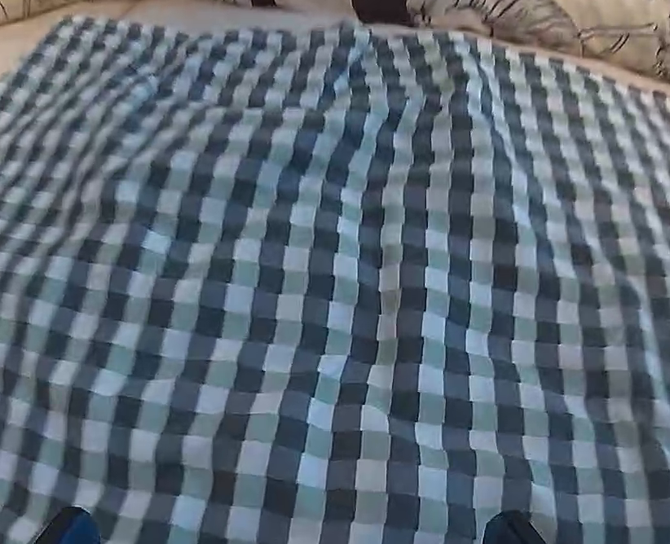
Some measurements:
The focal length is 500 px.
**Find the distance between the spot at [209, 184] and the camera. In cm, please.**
Roughly 20.5cm.

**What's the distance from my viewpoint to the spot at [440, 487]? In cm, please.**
Close to 13.8cm.

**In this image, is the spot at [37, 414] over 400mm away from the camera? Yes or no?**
no

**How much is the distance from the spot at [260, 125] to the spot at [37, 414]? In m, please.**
Straight line: 0.151m.

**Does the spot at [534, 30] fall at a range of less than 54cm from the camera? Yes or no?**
yes

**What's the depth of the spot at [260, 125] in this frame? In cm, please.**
Roughly 21.8cm.

